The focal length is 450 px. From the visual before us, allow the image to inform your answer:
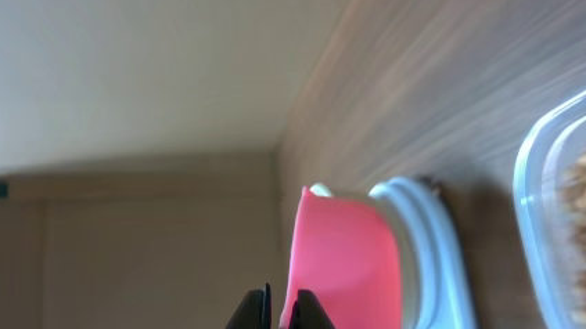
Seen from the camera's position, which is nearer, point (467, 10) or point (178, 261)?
point (467, 10)

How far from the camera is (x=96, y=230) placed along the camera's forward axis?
3.800ft

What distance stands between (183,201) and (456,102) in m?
0.95

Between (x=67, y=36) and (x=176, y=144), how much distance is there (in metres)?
0.53

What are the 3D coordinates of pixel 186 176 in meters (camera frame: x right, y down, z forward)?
(-0.291, 0.031, 1.218)

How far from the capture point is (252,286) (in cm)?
117.3

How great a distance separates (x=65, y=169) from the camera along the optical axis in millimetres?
1177

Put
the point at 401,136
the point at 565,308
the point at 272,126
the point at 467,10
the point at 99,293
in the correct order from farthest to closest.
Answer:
the point at 99,293, the point at 272,126, the point at 401,136, the point at 467,10, the point at 565,308

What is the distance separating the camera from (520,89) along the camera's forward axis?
0.30 metres

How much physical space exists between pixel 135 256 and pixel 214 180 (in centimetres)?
28.1

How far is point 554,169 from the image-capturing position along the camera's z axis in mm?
190

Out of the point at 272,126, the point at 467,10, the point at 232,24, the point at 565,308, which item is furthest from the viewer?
the point at 272,126

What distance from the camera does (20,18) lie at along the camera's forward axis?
1.801ft

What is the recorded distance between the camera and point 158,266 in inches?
45.55

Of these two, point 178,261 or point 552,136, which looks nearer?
point 552,136

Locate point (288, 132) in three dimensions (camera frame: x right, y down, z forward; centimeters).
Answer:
(-1.0, -7.4, 101.3)

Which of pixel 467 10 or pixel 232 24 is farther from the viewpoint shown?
pixel 232 24

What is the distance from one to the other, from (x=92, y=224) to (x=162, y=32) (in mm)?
723

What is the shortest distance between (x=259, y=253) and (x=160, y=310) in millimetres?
286

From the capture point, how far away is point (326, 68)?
2.333ft

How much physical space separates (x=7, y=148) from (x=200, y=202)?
0.47 meters

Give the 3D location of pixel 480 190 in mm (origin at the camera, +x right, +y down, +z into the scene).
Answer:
(144, 19, 350)

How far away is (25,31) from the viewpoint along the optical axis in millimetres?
577
